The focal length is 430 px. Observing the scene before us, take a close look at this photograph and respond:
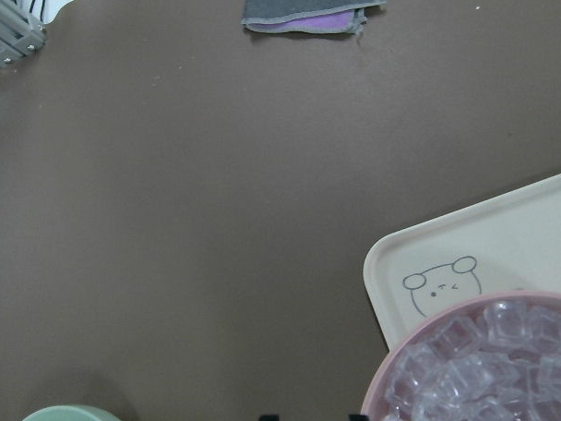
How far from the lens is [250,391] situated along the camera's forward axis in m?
0.365

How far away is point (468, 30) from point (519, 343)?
0.885 ft

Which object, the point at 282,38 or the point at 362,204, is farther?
the point at 282,38

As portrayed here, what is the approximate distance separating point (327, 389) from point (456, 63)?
0.991ft

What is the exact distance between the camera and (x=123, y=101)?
0.455 m

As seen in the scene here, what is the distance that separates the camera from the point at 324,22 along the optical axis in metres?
0.408

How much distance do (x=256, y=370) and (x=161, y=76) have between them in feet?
1.017

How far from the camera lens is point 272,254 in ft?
1.260

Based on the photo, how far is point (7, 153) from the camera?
0.478 meters

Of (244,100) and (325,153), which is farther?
(244,100)

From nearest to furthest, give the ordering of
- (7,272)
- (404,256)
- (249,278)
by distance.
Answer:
(404,256) < (249,278) < (7,272)

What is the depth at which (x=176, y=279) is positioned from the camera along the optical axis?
40.1 cm

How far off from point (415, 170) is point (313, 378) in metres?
0.196

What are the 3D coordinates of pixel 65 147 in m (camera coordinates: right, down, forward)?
(-0.233, -0.069, 0.461)

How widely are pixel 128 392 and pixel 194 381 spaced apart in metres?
0.065

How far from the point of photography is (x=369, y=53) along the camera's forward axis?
0.399 meters

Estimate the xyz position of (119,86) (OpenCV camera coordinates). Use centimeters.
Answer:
(-17.4, -13.4, 45.9)

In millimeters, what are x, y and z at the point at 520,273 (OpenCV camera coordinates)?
(187, 49, 333)

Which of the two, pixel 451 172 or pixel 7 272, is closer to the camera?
pixel 451 172

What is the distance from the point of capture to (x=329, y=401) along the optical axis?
0.350 metres

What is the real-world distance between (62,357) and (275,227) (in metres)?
0.245

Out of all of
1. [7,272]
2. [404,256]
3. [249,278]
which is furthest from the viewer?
[7,272]

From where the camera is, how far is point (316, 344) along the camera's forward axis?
14.19 inches
